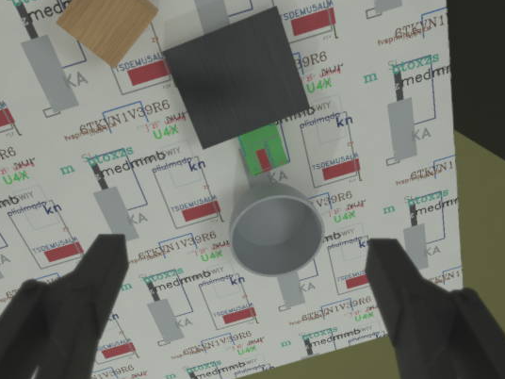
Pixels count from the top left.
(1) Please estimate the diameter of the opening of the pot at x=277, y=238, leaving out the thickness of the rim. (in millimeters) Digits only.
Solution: 98
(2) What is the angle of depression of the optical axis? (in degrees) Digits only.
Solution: 61
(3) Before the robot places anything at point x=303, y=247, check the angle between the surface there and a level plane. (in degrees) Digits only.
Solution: 81
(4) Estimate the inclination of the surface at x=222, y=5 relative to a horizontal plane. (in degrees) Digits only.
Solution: 0
